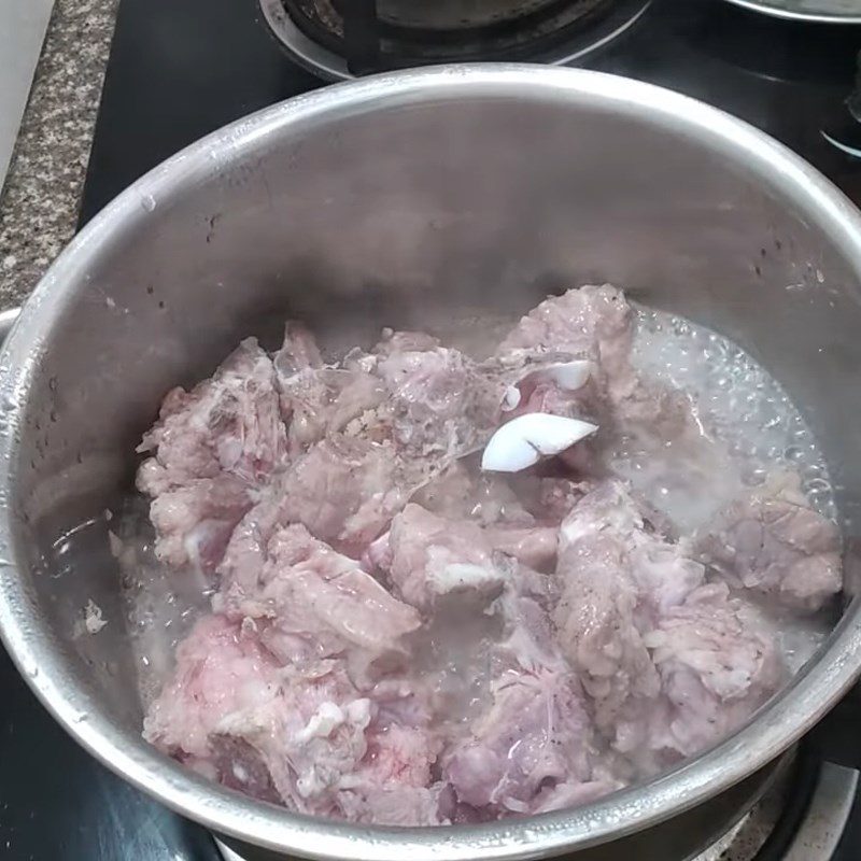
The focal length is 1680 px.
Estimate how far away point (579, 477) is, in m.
0.50
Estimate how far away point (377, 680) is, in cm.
44.2
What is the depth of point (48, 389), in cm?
45.0
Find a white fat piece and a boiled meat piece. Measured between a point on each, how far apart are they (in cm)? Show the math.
White fat piece: pixel (532, 440), depth ≈ 49.3 cm
Boiled meat piece: pixel (286, 730), depth ≈ 42.2 cm
Gap in the image plane ≈ 9.8 cm
Depth gap = 49.3 - 42.2 = 7.1 cm
Total distance = √(gap in the image plane² + depth gap²) = √(9.8² + 7.1²) = 12.1 cm
